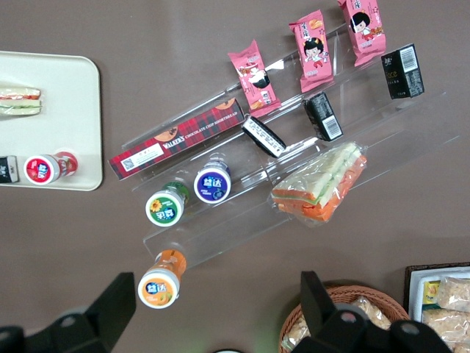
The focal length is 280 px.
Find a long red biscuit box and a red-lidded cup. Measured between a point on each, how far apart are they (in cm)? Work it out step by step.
Long red biscuit box: at (225, 115), depth ≈ 45.8 cm
Red-lidded cup: at (45, 168), depth ≈ 50.3 cm
Offset in the image plane ≈ 33.7 cm
Depth offset = 50.3 - 45.8 = 4.5 cm
Total distance = sqrt(offset in the image plane^2 + depth offset^2) = sqrt(33.7^2 + 4.5^2) = 34.0 cm
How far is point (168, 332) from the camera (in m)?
0.670
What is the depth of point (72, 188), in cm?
59.2
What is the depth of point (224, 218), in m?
0.608
